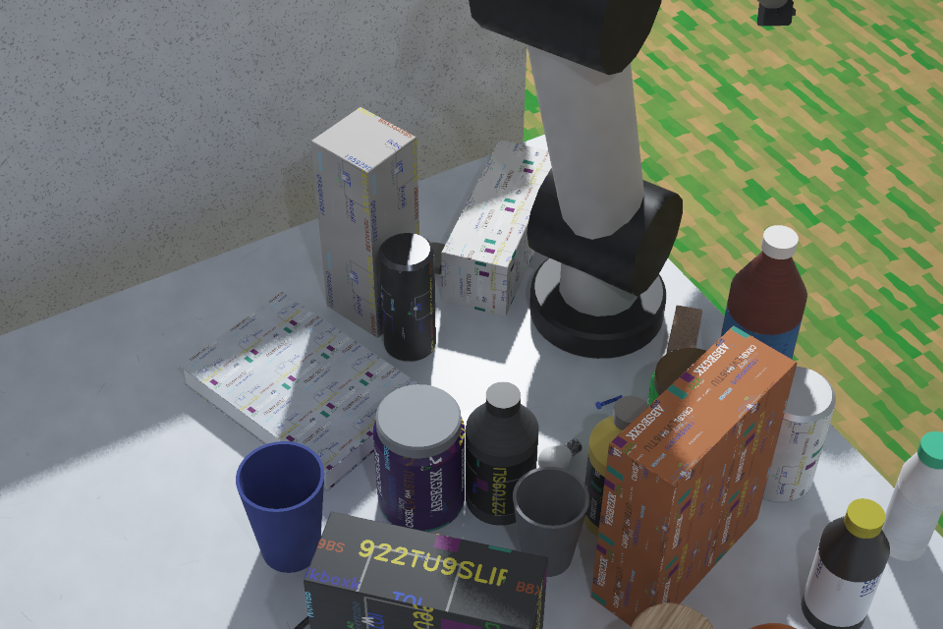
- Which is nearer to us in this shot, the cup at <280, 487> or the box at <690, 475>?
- the box
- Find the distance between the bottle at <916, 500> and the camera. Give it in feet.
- approximately 3.9 feet
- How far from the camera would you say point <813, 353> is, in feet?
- approximately 7.9 feet
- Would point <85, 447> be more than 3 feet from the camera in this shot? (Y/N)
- Y
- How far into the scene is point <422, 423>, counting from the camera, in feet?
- approximately 3.9 feet
